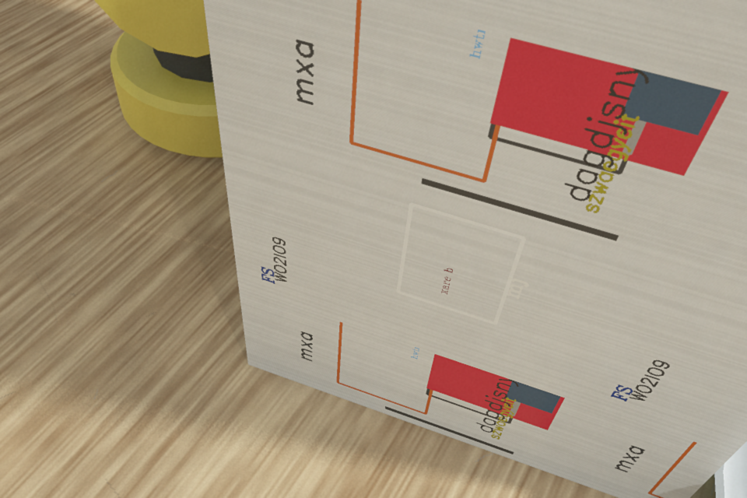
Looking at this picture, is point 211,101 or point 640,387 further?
point 211,101

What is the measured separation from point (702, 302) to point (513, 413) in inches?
3.49

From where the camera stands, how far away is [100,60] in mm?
433

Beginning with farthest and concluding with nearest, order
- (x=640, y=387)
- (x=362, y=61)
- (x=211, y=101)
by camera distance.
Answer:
(x=211, y=101) > (x=640, y=387) > (x=362, y=61)

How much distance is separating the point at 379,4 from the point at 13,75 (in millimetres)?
342

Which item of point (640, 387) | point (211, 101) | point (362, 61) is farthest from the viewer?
point (211, 101)

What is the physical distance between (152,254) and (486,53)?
224 millimetres

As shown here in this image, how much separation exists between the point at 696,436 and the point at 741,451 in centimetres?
5.4

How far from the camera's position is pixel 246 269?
0.810ft

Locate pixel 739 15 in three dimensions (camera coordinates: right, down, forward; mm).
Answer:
(69, -44, 132)

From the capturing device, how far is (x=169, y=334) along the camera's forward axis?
304 millimetres

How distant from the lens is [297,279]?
9.46 inches

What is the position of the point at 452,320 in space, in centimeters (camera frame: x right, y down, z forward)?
(2.6, 2.3, 22.7)

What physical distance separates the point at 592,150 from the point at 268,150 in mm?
89

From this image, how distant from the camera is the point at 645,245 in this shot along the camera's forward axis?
17.8 centimetres

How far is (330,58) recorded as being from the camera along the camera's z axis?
171 mm

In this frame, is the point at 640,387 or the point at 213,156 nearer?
the point at 640,387

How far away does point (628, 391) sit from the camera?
8.70 inches

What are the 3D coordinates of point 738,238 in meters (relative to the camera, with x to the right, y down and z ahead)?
(0.087, -0.002, 0.167)

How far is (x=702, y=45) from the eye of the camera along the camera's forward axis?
13.8cm

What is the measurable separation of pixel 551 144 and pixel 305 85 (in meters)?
0.06

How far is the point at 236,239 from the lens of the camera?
23.6cm

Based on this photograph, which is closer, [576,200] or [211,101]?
[576,200]
